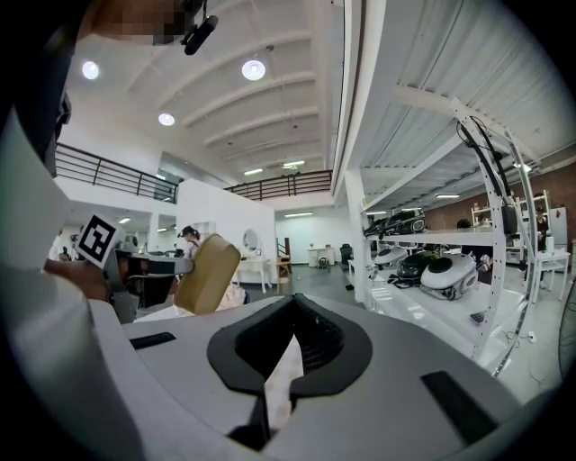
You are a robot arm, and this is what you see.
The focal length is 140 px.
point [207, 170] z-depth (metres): 6.0
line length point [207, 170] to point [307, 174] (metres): 5.1
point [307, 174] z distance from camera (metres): 4.9
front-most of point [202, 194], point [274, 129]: point [202, 194]
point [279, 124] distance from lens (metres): 5.0
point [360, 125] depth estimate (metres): 1.2
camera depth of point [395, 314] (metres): 1.0
